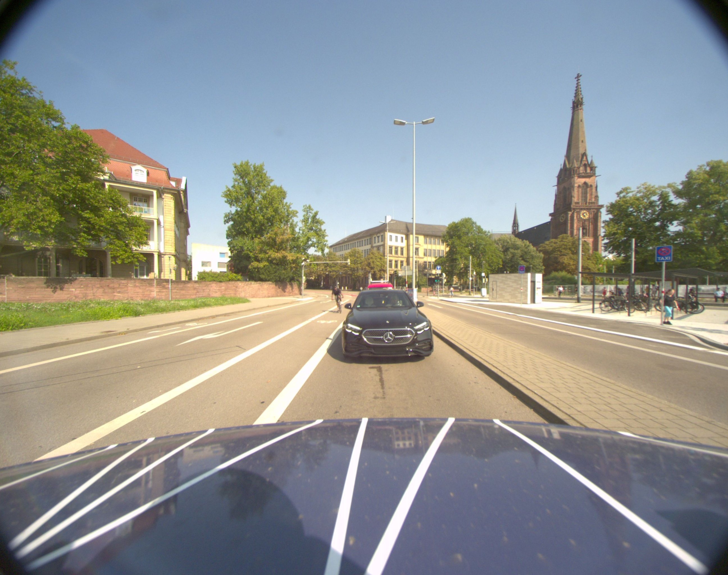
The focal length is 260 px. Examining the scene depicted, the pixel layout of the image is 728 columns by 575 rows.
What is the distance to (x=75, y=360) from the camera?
6.36 m

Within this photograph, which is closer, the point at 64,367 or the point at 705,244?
the point at 64,367

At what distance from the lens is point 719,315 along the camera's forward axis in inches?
587

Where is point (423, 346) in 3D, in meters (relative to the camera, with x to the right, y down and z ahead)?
(1.13, 1.09, 5.01)

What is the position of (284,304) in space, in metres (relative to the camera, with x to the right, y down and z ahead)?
(-8.21, 1.40, 25.99)

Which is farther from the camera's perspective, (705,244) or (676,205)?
(676,205)

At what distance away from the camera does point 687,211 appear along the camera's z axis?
138 feet

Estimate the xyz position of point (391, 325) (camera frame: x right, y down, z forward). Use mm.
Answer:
(529, 722, 5261)

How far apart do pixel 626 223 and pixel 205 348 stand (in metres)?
65.5

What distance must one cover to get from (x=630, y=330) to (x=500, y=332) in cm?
544

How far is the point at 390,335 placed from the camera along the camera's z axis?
485 centimetres

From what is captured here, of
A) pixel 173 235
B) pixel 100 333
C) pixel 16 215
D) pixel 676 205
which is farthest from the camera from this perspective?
pixel 676 205

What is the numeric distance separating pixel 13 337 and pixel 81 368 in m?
5.96

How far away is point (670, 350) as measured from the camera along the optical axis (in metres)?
6.87

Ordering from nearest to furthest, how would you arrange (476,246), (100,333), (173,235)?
(100,333)
(173,235)
(476,246)

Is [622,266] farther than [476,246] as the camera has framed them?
No

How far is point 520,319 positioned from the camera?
44.1ft

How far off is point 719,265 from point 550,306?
39.2m

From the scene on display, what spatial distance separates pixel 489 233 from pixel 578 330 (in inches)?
2584

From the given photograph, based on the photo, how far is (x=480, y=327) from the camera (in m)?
10.1

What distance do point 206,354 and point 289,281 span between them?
38282mm

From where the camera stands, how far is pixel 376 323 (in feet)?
17.3

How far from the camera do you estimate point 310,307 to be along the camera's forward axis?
21.7m
